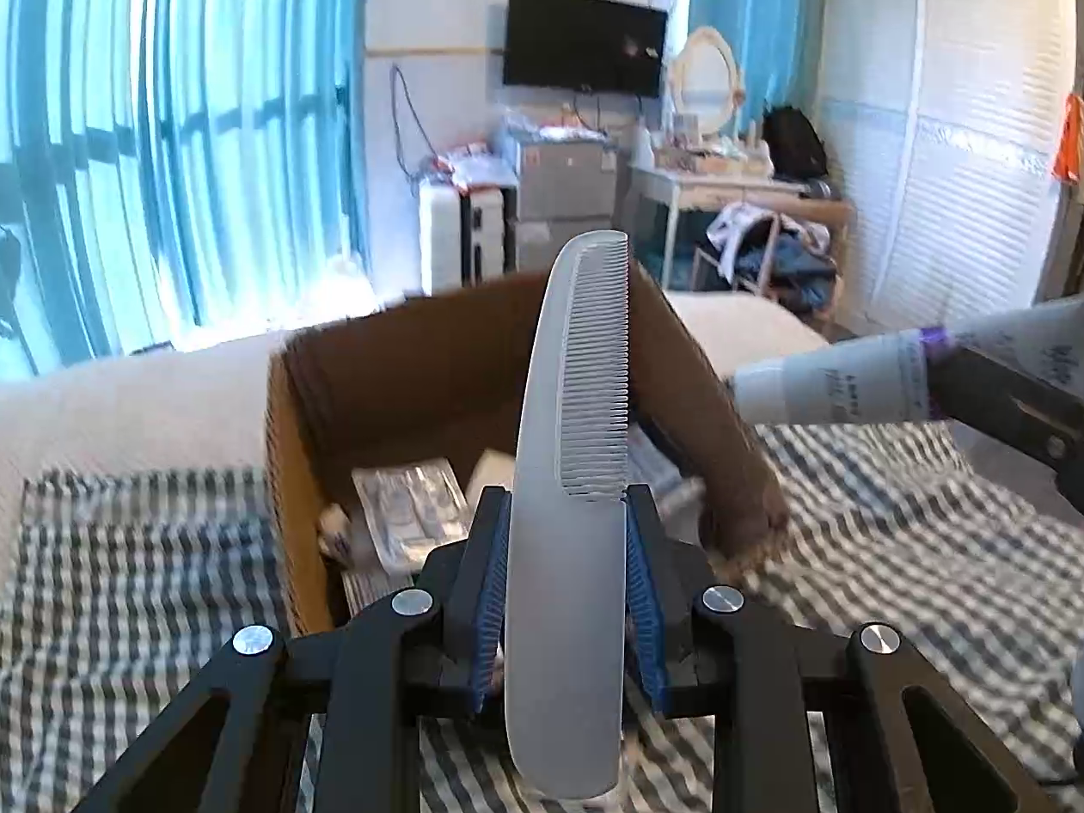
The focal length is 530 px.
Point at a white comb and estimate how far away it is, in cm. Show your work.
Pixel: (575, 432)
Edges: (510, 511), (626, 514)
Size in pixels = √((626 - 510)² + (514 - 511)²) = 116 px
Physical size ≈ 2.4 cm
Depth = focal length · physical size / size in pixels = 530 · 2.4 / 116 = 11.0 cm
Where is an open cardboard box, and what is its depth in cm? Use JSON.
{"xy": [377, 381], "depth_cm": 35.9}
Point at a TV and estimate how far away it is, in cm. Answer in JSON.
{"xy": [584, 41], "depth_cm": 186.0}
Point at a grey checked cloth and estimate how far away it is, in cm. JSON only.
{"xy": [884, 553], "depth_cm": 35.2}
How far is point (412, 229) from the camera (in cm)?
206.5
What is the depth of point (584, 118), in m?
2.067
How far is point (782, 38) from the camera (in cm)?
213.8
